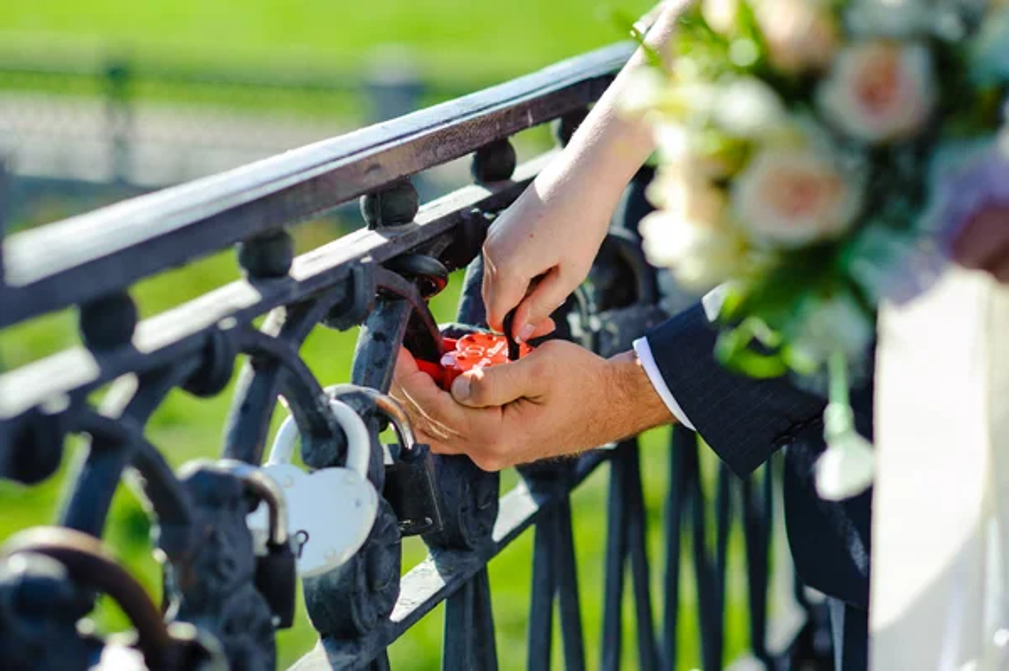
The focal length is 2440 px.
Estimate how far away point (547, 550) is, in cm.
192.1
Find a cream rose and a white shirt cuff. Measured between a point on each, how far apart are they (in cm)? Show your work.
Cream rose: pixel (794, 197), depth ≈ 127.5 cm
White shirt cuff: pixel (660, 382), depth ≈ 176.4 cm
Gap across the image ≈ 11.3 cm
Depth gap = 176.4 − 127.5 = 48.9 cm
Straight-line distance = √(gap across the image² + depth gap²) = √(11.3² + 48.9²) = 50.2 cm
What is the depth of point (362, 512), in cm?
149.1
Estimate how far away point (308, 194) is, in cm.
145.6
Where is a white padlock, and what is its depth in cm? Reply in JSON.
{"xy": [323, 496], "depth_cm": 147.9}
